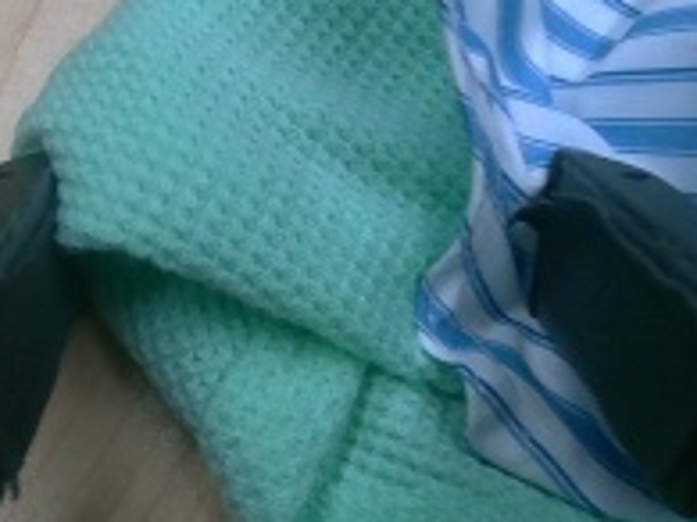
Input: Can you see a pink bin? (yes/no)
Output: No
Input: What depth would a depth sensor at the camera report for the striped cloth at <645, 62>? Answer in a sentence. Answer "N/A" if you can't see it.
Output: The depth at the striped cloth at <645, 62> is 4.1 in.
